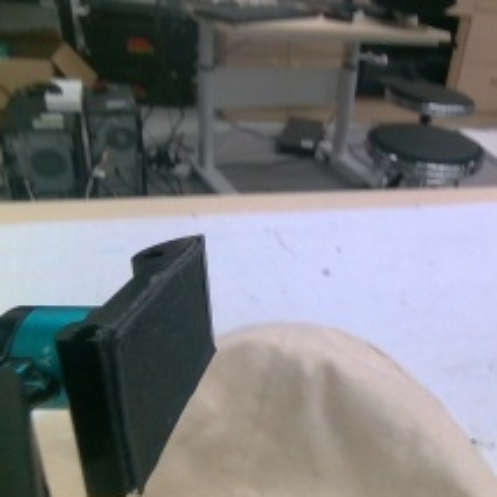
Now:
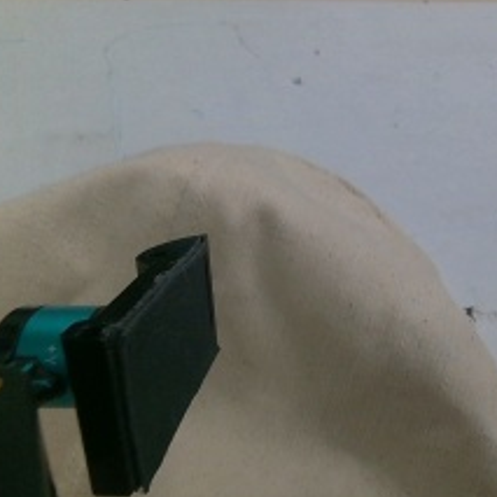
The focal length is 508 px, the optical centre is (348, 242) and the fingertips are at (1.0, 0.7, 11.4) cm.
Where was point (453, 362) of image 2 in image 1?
[460, 465]
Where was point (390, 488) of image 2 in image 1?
out of view
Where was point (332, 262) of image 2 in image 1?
[374, 397]
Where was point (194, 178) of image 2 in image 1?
[281, 345]
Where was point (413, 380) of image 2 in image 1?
[434, 475]
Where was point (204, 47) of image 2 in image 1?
[254, 249]
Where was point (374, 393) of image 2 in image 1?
[408, 491]
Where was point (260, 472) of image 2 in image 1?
out of view
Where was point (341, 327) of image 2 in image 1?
[382, 442]
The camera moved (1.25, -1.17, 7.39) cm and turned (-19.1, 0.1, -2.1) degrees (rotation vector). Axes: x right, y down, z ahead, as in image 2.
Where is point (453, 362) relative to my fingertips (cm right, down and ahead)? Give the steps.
In image 1: (460, 465)
Lens distortion: small
With the camera's turn undone = (460, 465) rotated by (19.1, -0.1, 2.1) degrees = (445, 286)
Parallax in y = 286 - 362 = -76 px
Pixels from centre = 286 - 242 = 44 px
Depth = (focal length * move down - pixels from centre * move ahead) / parallax = (508 * (-1.17) - 44 * 7.39) / (-76) = (-594.36 - 325.16) / (-76) = -919.52 / (-76) = 12.1 cm
Right of the camera = (x - centre x) * depth / focal length = (453 - 348) * 12.1 / 508 = 2.5 cm
Down from the camera = (y - centre y) * depth / focal length = (362 - 242) * 12.1 / 508 = 2.9 cm
Offset = (right, down, depth) - fingertips = (2.5, 2.9, 12.1) - (1.0, 0.7, 11.4) = (1.5, 2.2, 0.7) cm
Is that point where the fingertips would close? no
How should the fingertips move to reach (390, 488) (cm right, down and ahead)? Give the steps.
In image 1: out of view, so can't triangulate
Estimated depth ~ 12.9 cm
Right of the camera = (x - centre x) * depth / focal length = (390 - 348) * 12.9 / 508 = 1.1 cm
Down from the camera = (y - centre y) * depth / focal length = (488 - 242) * 12.9 / 508 = 6.2 cm
Offset = (right, down, depth) - fingertips = (1.1, 6.2, 12.9) - (1.0, 0.7, 11.4) = (0.1, 5.5, 1.5) cm
Is that point where the fingertips would close? no
